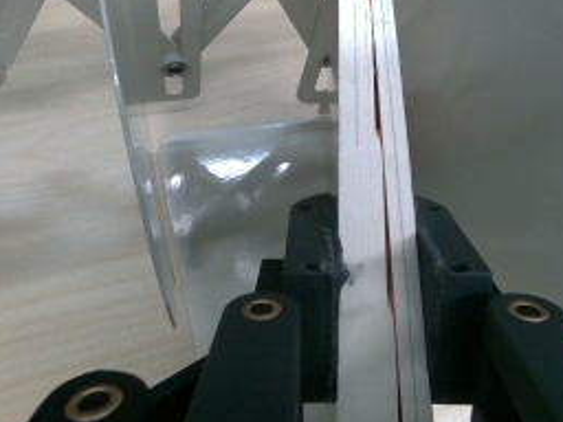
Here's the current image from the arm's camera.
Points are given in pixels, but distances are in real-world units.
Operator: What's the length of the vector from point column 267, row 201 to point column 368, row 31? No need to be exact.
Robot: 114 millimeters
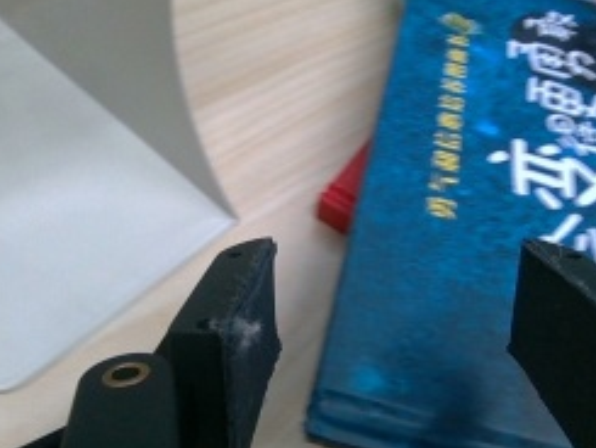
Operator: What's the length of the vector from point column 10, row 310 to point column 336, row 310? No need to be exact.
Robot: 93 millimeters
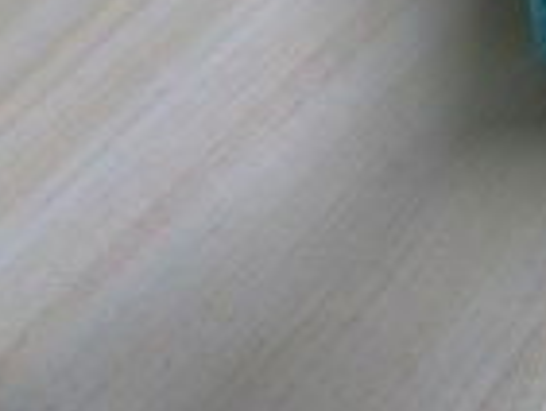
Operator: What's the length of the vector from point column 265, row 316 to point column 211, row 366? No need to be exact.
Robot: 9 millimeters
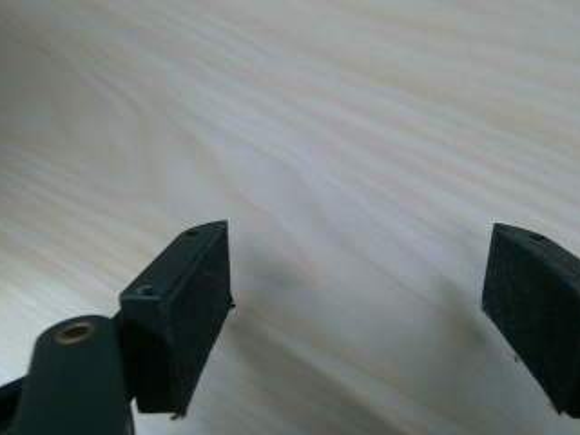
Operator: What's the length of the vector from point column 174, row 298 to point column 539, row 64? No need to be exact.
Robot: 157 millimeters
